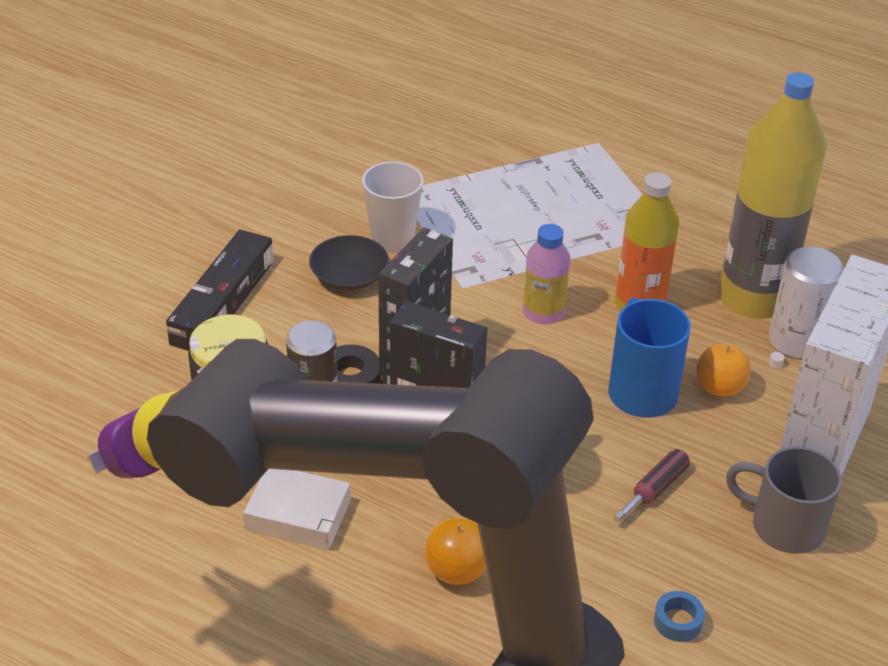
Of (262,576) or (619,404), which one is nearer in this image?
(262,576)

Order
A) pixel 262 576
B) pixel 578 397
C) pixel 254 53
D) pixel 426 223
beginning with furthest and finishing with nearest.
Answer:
pixel 254 53 > pixel 426 223 > pixel 262 576 > pixel 578 397

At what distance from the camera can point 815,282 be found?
1.708 meters

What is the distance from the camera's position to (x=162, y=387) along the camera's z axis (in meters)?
1.731

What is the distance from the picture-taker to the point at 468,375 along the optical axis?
155.6cm

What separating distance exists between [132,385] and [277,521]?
28.7cm

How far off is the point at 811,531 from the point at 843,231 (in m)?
0.551

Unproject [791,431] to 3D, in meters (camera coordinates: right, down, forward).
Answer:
(0.361, 0.103, 1.584)

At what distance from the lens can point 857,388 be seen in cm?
150.8

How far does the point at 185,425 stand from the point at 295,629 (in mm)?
413

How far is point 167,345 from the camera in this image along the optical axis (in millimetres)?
1782

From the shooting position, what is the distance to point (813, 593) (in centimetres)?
153.6

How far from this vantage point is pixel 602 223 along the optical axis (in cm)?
196.8

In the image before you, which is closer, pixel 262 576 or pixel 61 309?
pixel 262 576

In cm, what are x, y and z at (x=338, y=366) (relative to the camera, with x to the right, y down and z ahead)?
(-12.1, 3.9, 174.9)

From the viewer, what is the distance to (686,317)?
5.504 feet

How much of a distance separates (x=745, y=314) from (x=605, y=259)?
7.52 inches
